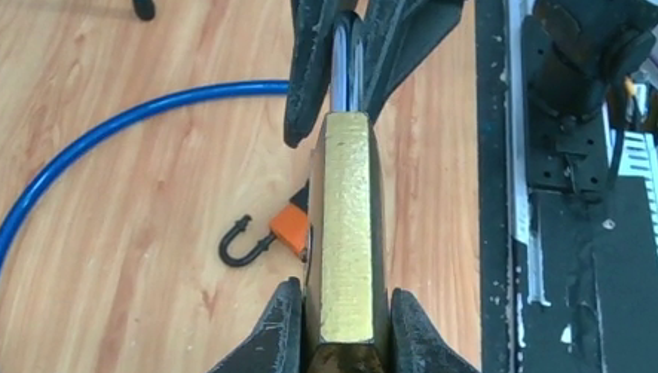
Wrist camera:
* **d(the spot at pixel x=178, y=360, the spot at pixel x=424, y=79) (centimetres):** 33
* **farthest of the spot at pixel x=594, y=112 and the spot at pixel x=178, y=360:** spot at pixel x=594, y=112
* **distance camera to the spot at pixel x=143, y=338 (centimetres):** 46
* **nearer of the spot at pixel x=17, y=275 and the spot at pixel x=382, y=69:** spot at pixel x=382, y=69
